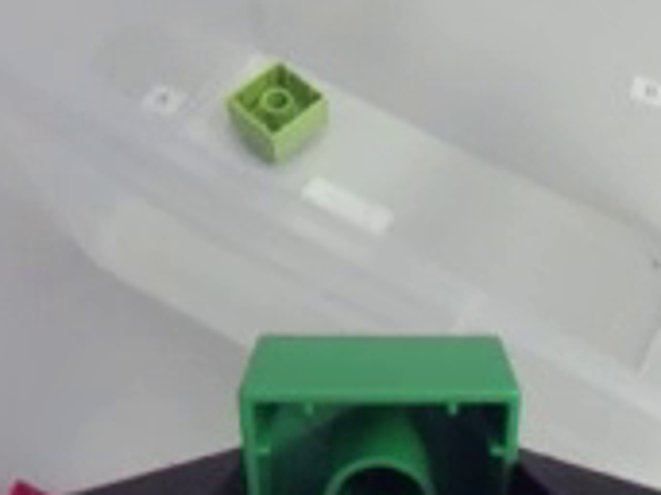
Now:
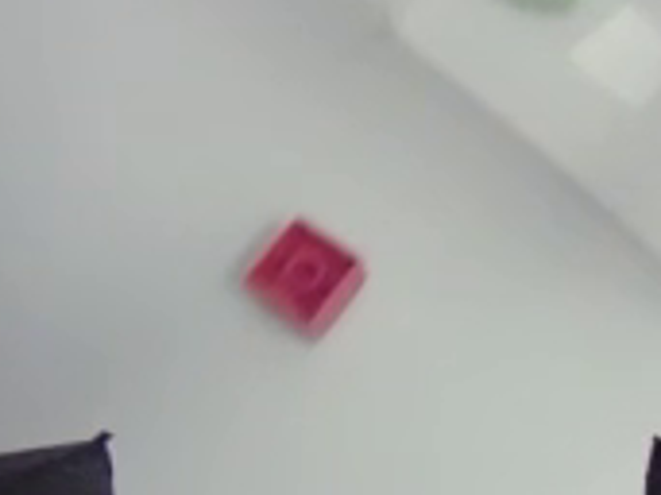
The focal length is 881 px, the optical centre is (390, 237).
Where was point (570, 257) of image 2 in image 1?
hidden
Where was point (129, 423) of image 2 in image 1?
out of view
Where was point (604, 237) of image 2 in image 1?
hidden
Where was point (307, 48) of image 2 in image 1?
[5, 290]
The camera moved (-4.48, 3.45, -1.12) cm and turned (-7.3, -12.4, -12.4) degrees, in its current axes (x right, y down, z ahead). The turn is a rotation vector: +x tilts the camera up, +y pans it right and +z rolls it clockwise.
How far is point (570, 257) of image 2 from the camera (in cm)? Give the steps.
In image 1: hidden, so can't triangulate
Depth ≈ 33.8 cm
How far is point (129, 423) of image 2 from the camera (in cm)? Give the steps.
In image 1: out of view, so can't triangulate
Depth ≈ 32.4 cm
